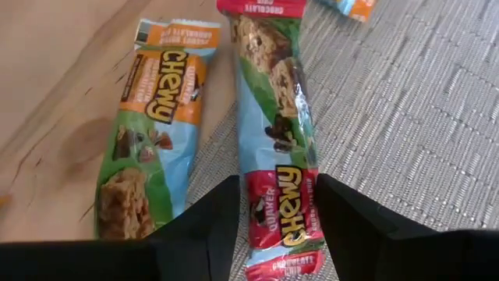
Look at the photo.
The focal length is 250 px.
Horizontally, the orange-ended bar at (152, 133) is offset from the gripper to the left.
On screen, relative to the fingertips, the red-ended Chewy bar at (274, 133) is higher.
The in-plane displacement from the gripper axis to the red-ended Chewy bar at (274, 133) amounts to 1 millimeter left and 20 millimeters up.
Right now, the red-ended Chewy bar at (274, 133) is 22 millimeters from the gripper tips.
